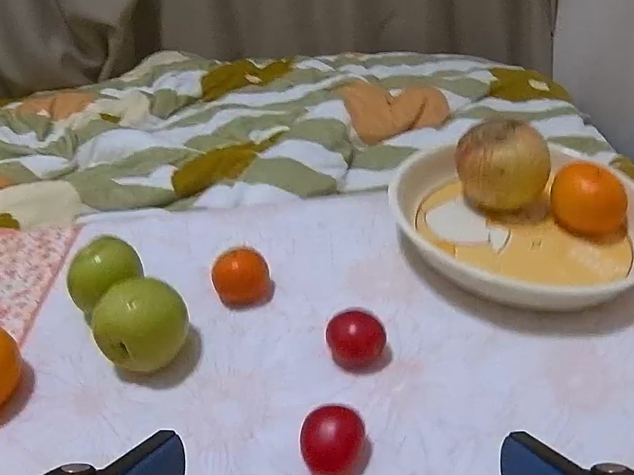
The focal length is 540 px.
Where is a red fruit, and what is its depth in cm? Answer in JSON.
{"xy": [333, 443], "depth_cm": 23.1}
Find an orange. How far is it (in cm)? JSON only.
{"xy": [590, 198], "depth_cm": 33.7}
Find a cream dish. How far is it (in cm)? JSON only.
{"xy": [583, 293], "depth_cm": 27.3}
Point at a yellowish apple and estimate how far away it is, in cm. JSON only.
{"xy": [504, 165], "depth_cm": 34.3}
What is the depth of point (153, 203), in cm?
78.1
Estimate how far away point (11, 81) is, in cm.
119.0
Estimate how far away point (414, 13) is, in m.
1.333
